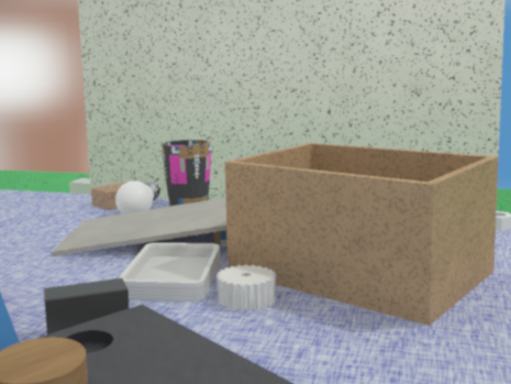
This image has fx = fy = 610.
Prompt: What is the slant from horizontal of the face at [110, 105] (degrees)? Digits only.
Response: 90

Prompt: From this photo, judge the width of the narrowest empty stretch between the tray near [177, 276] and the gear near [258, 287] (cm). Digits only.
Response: 1.0

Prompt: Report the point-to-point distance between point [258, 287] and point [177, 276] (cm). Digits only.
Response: 9.4

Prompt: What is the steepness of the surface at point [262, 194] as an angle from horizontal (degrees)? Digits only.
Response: 90

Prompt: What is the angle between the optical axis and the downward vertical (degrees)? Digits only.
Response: 78

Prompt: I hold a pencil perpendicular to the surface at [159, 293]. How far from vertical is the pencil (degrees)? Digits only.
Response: 90

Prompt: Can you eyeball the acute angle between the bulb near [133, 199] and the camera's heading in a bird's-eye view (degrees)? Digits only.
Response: 14

